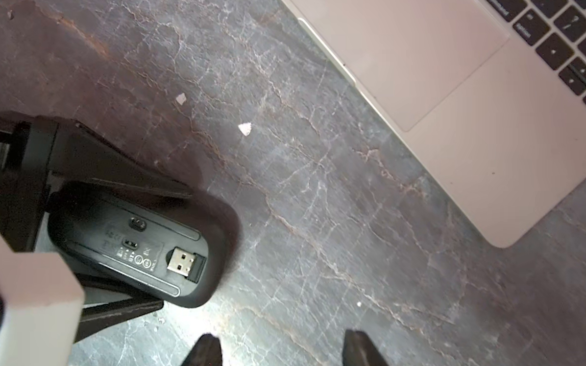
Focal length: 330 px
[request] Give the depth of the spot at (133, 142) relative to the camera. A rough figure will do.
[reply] 22 centimetres.
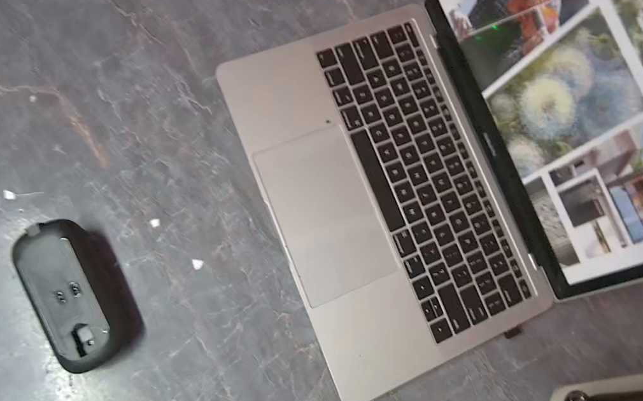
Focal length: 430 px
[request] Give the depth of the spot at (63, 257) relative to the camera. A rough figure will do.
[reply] 33 centimetres.
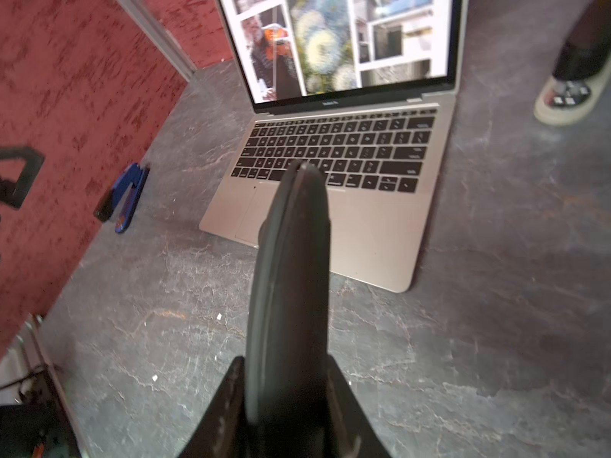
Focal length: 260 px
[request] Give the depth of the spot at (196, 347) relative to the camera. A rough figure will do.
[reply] 31 centimetres.
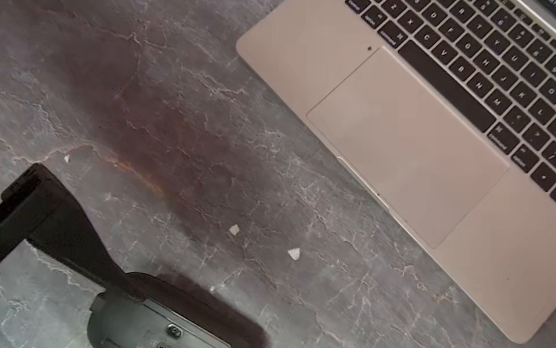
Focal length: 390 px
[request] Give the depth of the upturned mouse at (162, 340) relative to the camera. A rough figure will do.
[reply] 26 centimetres.
